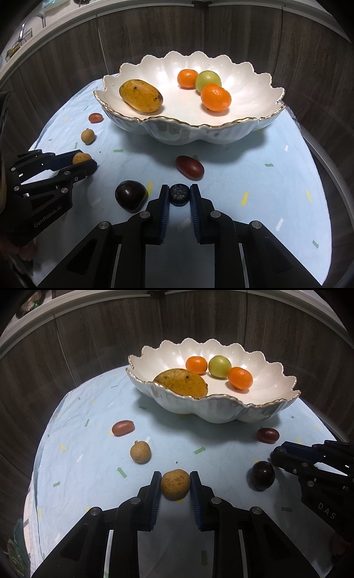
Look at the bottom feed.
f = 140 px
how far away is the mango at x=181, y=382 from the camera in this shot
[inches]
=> It's about 6.1 inches away.
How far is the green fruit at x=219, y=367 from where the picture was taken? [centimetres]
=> It's roughly 21.9 centimetres from the lens.
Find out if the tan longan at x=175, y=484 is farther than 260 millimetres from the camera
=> no
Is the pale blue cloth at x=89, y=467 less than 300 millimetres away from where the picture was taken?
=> yes
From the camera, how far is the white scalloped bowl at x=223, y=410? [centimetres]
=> Approximately 11.3 centimetres.
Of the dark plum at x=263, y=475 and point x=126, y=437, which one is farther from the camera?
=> Point x=126, y=437 sits farther back.
